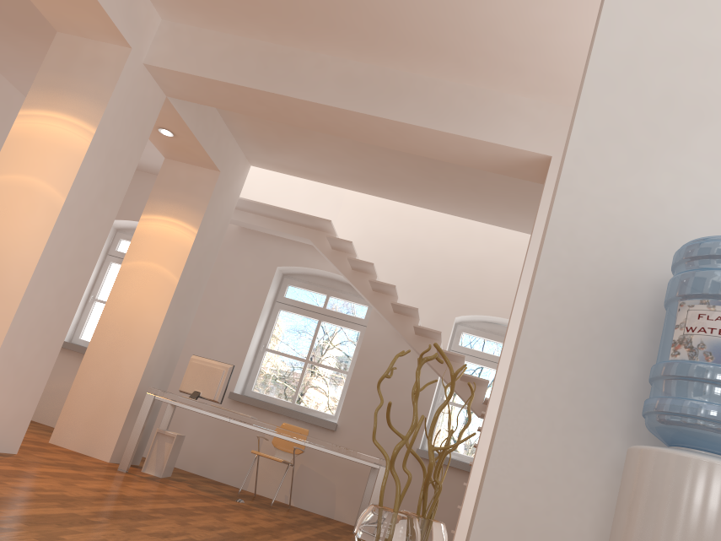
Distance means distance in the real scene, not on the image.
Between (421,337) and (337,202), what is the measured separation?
2.27m

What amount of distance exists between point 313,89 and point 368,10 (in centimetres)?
84

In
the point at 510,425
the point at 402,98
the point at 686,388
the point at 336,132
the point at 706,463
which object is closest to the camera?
the point at 706,463

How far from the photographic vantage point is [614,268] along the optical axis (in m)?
2.39

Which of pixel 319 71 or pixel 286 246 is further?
pixel 286 246

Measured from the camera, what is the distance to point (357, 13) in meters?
4.93

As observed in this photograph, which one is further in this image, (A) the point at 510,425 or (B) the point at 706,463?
(A) the point at 510,425

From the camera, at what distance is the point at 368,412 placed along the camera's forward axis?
28.6 ft

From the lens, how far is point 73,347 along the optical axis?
9266 mm

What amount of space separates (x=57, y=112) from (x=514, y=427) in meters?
4.45

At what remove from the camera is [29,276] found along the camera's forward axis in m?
5.10

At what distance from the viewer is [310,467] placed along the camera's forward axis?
8.61m

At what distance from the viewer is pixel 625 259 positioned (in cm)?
239

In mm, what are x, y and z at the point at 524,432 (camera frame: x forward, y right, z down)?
(2275, 499, 493)

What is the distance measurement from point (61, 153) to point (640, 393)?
14.6 ft

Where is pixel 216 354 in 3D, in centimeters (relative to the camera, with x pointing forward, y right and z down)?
(911, -174, 102)

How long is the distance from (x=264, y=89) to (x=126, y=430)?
358 cm

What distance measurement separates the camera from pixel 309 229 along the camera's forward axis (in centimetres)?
871

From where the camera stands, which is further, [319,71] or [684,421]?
[319,71]

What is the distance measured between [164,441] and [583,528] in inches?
221

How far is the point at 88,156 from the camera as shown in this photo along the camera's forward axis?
536cm

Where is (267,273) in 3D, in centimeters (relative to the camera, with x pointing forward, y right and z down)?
(934, -115, 4)

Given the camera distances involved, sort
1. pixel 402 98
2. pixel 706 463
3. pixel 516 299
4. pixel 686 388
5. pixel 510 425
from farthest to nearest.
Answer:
pixel 402 98 → pixel 516 299 → pixel 510 425 → pixel 686 388 → pixel 706 463
